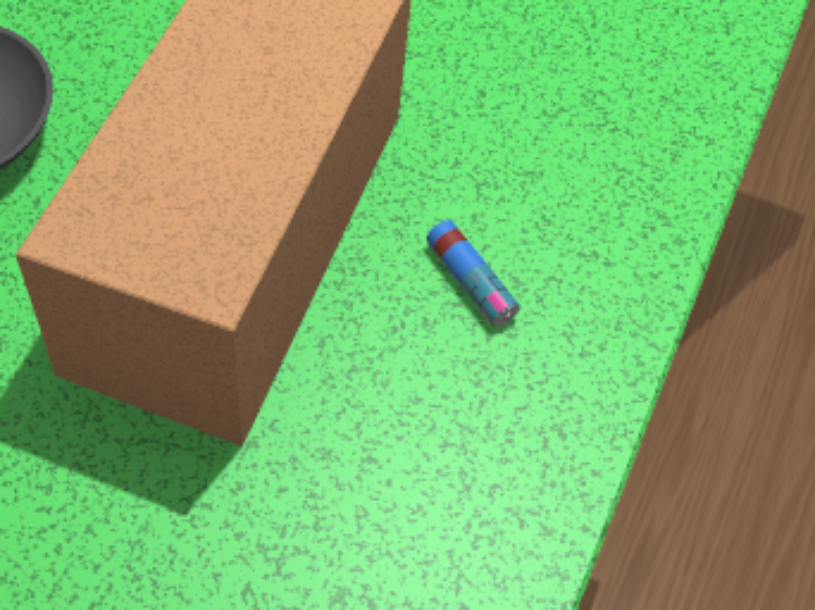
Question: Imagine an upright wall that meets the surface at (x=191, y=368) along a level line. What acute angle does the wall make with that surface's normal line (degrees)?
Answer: 90 degrees

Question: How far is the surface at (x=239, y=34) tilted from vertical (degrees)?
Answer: 90 degrees

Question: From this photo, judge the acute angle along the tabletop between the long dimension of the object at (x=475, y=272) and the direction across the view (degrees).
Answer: 57 degrees

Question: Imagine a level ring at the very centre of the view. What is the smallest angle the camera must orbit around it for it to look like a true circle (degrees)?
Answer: 33 degrees

